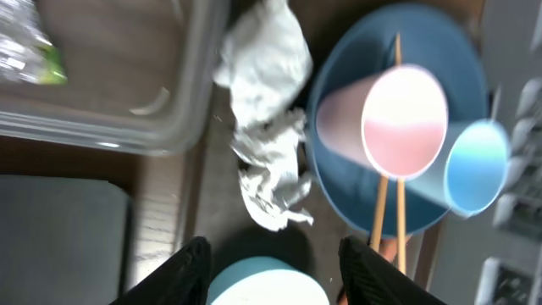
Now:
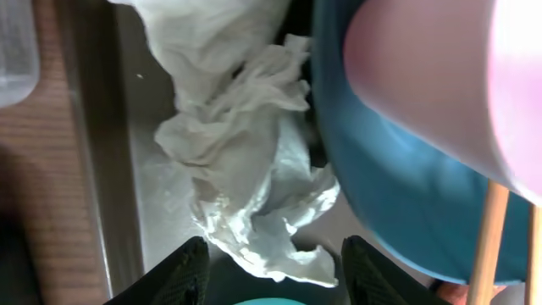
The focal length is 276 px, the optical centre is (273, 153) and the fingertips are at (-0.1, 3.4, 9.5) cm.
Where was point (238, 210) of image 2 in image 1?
[267, 183]
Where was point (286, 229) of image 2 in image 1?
[284, 204]
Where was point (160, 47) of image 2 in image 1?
[237, 107]
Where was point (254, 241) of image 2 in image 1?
[273, 201]
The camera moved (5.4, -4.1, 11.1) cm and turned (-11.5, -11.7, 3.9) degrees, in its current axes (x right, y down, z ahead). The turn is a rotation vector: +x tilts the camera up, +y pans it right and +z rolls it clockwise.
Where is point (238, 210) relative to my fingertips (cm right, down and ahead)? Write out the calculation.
In image 1: (267, 183)
Lens distortion: small
Without the rotation = (267, 183) rotated by (11.5, 11.7, -3.9) degrees = (324, 126)
Parallax in x = 324 − 238 = 86 px
Pixels from centre = 324 − 273 = 51 px
Depth = (focal length × move right − pixels from centre × move ahead) ÷ parallax = (276 × 5.4 − 51 × 11.1) ÷ 86 = (1490.4 − 566.1) ÷ 86 = 924.3 ÷ 86 = 10.7 cm
Right of the camera = (x − centre x) × depth ÷ focal length = (238 − 273) × 10.7 ÷ 276 = -1.4 cm
Down from the camera = (y − centre y) × depth ÷ focal length = (210 − 153) × 10.7 ÷ 276 = 2.2 cm
From the fingertips = (right, down, depth) − fingertips = (-1.4, 2.2, 10.7) − (-0.1, 3.4, 9.5) = (-1.3, -1.2, 1.2) cm
Between the fingers? no
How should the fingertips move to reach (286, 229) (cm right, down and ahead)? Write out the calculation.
In image 1: (284, 204)
Lens distortion: small
Without the rotation = (284, 204) rotated by (11.5, 11.7, -3.9) degrees = (343, 146)
Parallax in y = 146 − 229 = -83 px
Pixels from centre = 146 − 153 = -7 px
Depth = (focal length × move down − pixels from centre × move ahead) ÷ parallax = (276 × (-4.1) − (-7) × 11.1) ÷ (-83) = (-1131.6 − (-77.7)) ÷ (-83) = -1053.9 ÷ (-83) = 12.7 cm
Right of the camera = (x − centre x) × depth ÷ focal length = (286 − 273) × 12.7 ÷ 276 = 0.6 cm
Down from the camera = (y − centre y) × depth ÷ focal length = (229 − 153) × 12.7 ÷ 276 = 3.5 cm
From the fingertips = (right, down, depth) − fingertips = (0.6, 3.5, 12.7) − (-0.1, 3.4, 9.5) = (0.7, 0.1, 3.2) cm
Between the fingers? no
